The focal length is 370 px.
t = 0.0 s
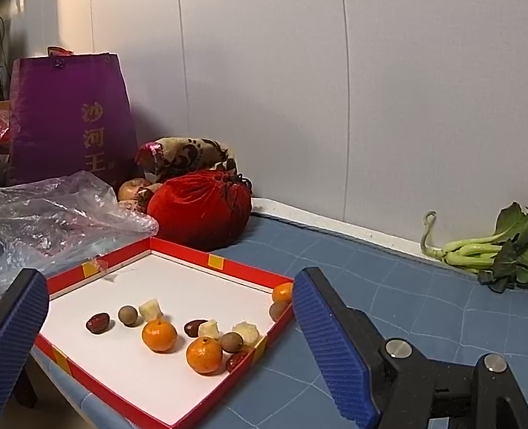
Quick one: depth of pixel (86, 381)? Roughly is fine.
292 millimeters

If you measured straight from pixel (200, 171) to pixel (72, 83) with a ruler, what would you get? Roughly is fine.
289 millimeters

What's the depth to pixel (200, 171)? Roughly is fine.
675 millimeters

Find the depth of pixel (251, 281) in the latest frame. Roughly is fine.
502 millimeters

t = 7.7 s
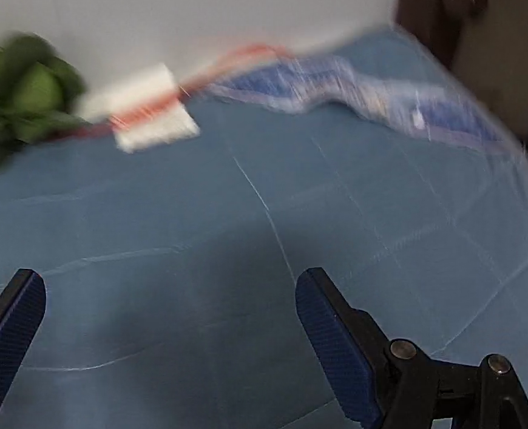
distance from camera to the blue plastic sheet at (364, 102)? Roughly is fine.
312 millimeters

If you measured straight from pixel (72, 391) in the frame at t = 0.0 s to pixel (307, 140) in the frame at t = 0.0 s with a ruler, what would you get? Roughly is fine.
548 millimeters

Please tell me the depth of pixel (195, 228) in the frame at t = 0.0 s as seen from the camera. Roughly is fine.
572 millimeters

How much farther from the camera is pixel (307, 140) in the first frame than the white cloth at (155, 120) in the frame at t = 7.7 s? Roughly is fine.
358 millimeters

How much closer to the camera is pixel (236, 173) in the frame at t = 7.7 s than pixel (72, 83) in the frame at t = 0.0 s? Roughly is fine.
292 millimeters

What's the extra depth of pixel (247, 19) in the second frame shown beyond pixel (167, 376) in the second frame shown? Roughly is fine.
165 millimeters

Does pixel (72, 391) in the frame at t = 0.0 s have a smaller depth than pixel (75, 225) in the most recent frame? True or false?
False

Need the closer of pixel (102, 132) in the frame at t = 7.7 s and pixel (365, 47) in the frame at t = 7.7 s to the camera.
Pixel (102, 132) in the frame at t = 7.7 s

